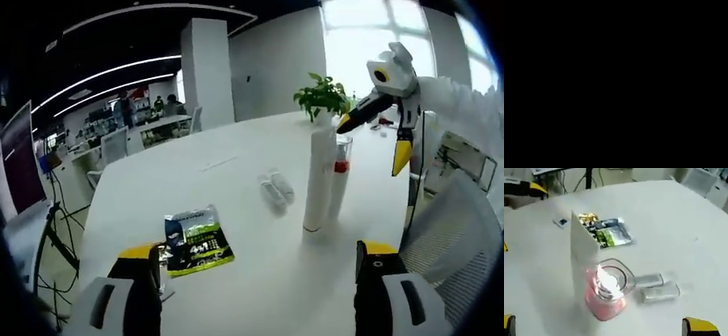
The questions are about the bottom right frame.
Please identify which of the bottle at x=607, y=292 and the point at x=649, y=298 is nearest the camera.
The bottle at x=607, y=292 is nearer.
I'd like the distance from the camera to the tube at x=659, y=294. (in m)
0.279 metres or so.
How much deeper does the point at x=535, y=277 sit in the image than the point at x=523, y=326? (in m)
By about 0.080 metres.
